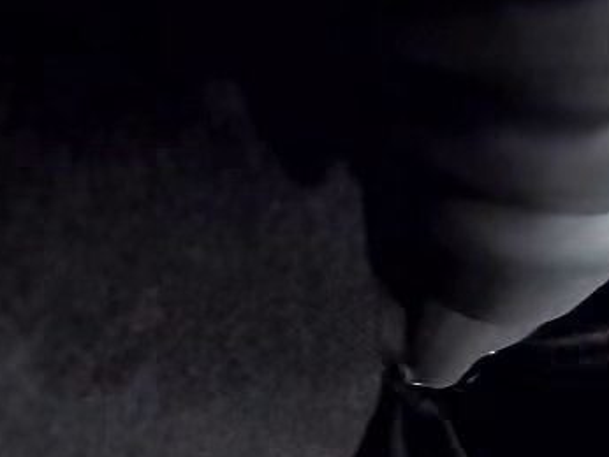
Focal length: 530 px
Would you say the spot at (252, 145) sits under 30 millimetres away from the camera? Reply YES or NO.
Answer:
NO
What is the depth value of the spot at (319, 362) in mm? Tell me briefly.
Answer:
Relative to the camera, the spot at (319, 362) sits at a depth of 68 millimetres.
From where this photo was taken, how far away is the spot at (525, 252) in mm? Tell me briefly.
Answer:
From the viewpoint of this photo, the spot at (525, 252) is 58 millimetres away.
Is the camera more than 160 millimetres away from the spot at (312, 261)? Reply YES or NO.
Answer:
NO
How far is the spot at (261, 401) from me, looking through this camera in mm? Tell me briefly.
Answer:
Looking through the camera, the spot at (261, 401) is about 69 millimetres away.
